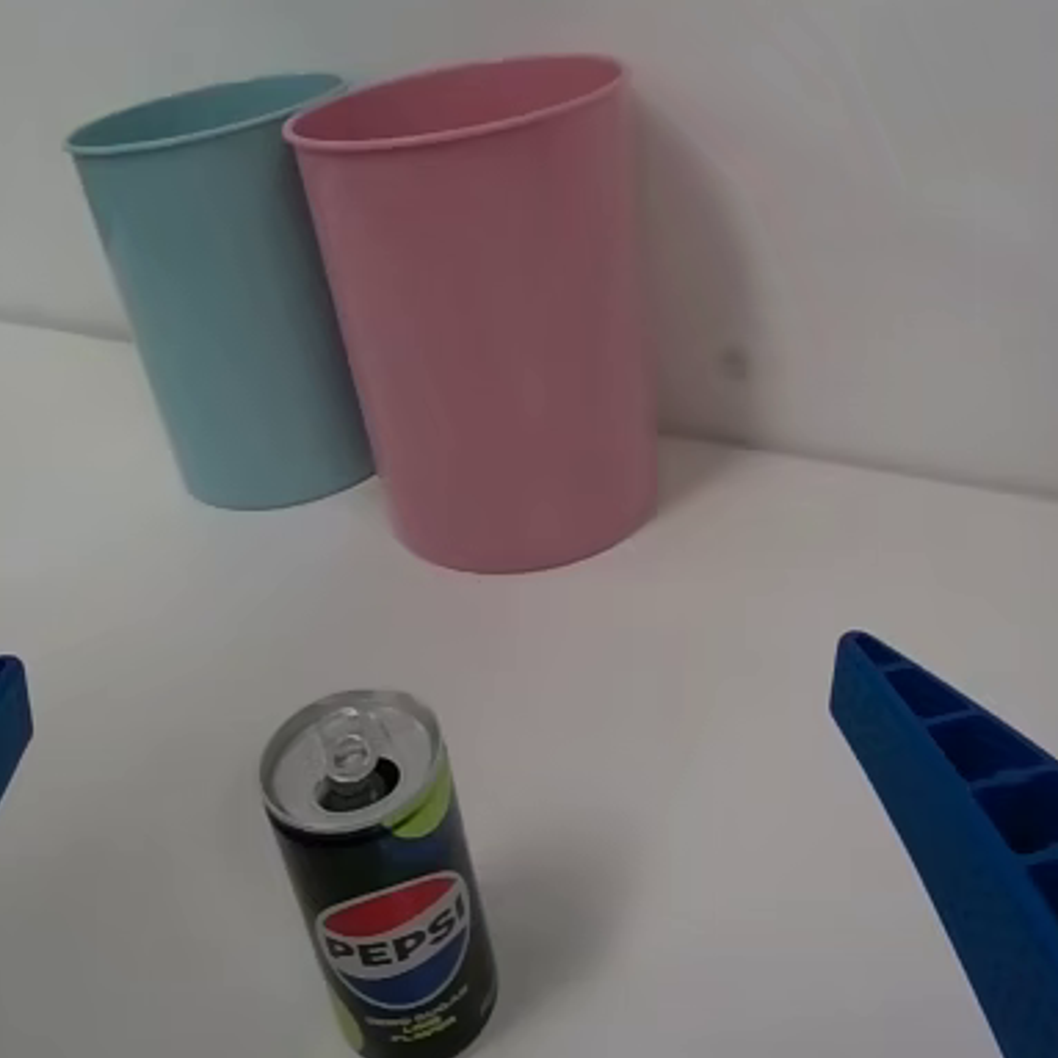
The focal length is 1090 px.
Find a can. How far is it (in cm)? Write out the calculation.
Location: (382, 885)
Endpoints: (300, 901), (472, 858)
Span in pixels = sqrt((472 - 300)^2 + (901 - 858)^2) = 177 px
Physical span: about 5.0 cm
Depth = focal length * physical span / span in pixels = 1090 * 5.0 / 177 = 30.8 cm
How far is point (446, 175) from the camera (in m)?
0.451
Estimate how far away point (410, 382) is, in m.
0.510
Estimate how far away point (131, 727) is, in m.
0.481
